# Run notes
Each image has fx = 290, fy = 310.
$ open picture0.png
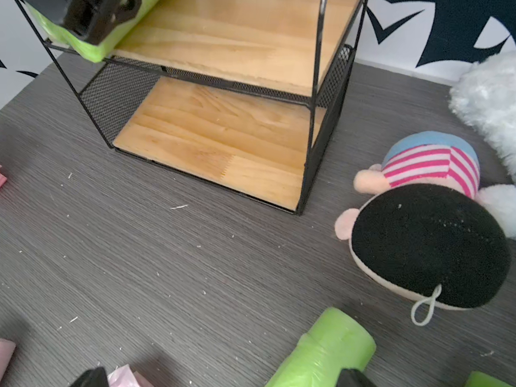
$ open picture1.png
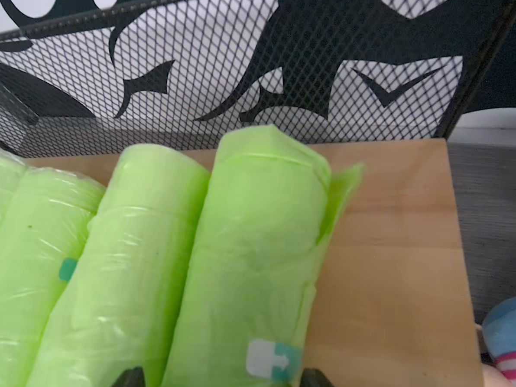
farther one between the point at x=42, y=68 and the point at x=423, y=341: The point at x=42, y=68
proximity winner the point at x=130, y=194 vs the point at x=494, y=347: The point at x=130, y=194
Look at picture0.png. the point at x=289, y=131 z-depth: 39.7 centimetres
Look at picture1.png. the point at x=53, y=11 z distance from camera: 32.6 centimetres
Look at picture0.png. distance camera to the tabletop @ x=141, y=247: 34.5 centimetres
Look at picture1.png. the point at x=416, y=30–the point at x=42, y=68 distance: 46.9 centimetres
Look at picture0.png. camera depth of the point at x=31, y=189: 40.8 centimetres
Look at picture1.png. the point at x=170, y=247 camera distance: 10.6 centimetres
